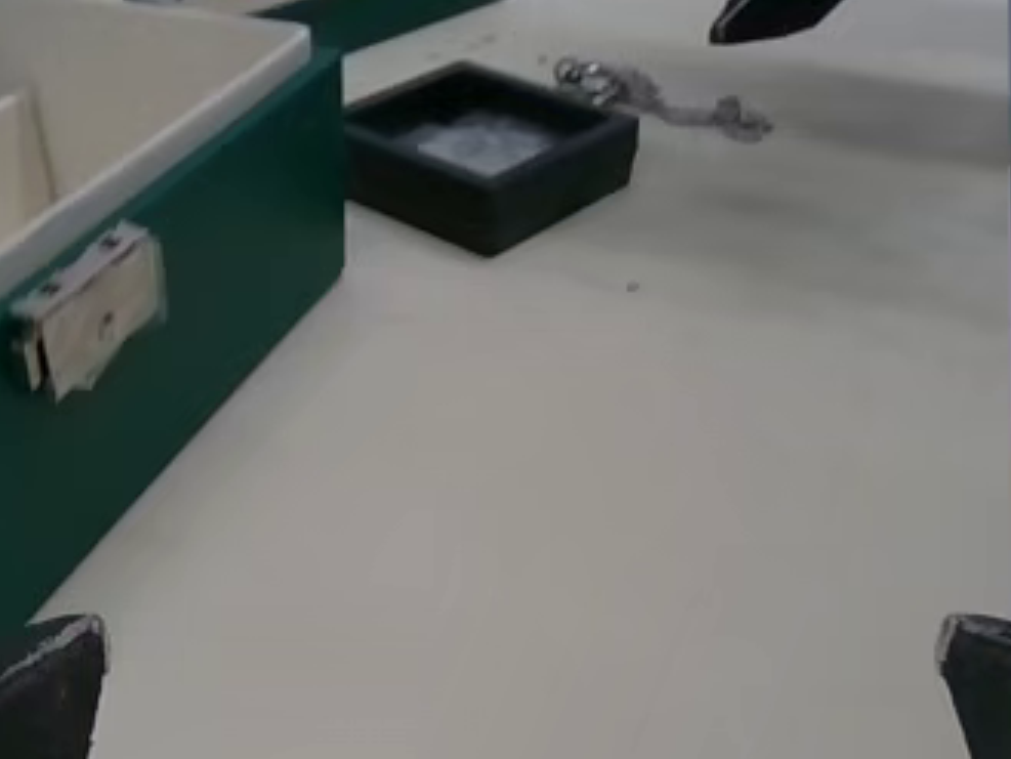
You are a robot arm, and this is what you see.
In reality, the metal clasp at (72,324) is 16 millimetres wide.
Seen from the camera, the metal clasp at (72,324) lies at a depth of 194 millimetres.
